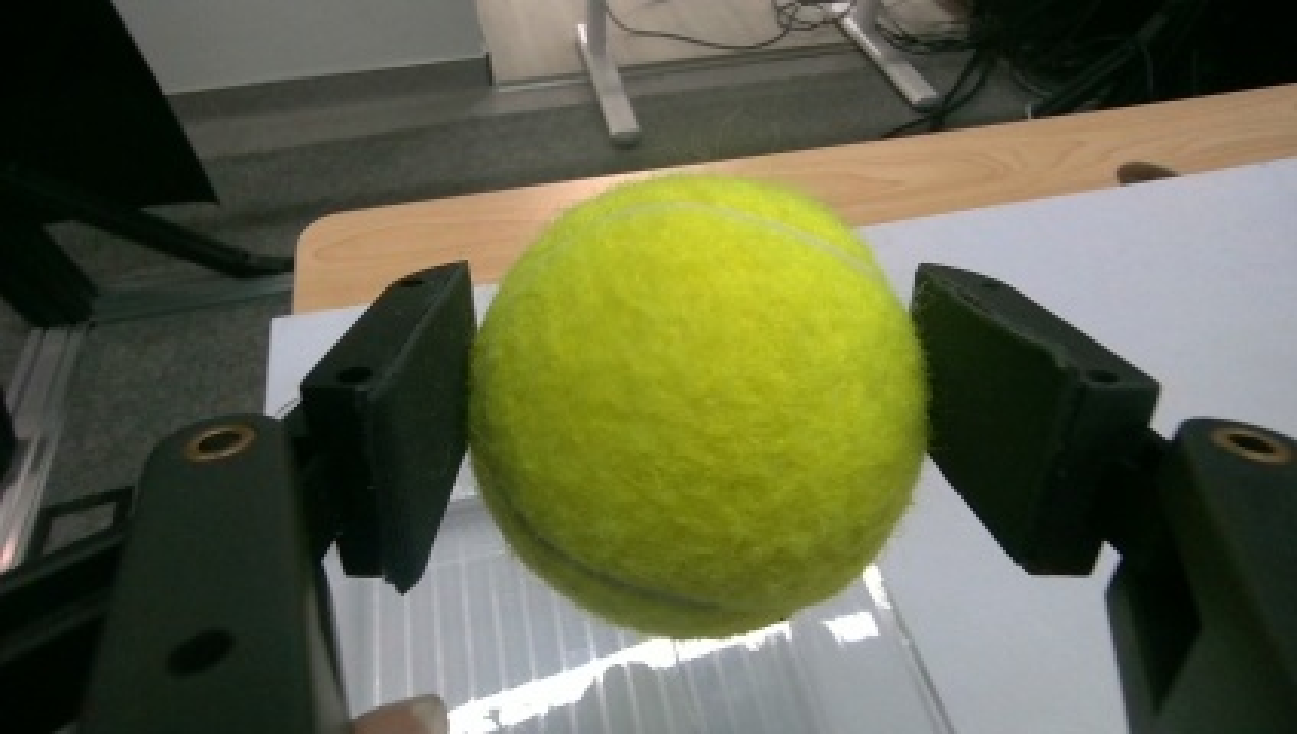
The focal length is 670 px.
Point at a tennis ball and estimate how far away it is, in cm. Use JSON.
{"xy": [698, 396], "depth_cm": 8.4}
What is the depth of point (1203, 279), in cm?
36.2
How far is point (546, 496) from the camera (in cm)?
9.1
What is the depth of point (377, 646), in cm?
22.7
